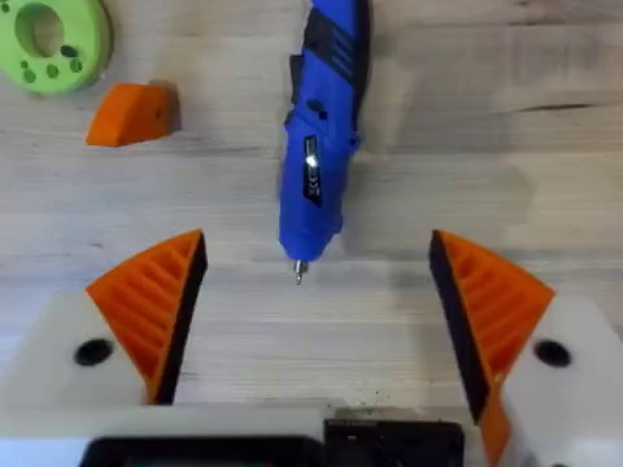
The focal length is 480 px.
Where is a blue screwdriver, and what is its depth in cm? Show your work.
Location: (330, 66)
Opposite edges: (287, 138), (360, 144)
Apparent span = √((360 − 287)² + (144 − 138)²) = 73 px
Real span ≈ 5.3 cm
Distance = focal length × real span ÷ apparent span = 480 × 5.3 ÷ 73 = 34.8 cm
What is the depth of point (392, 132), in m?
0.368
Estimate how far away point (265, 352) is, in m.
0.427
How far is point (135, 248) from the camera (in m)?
0.407
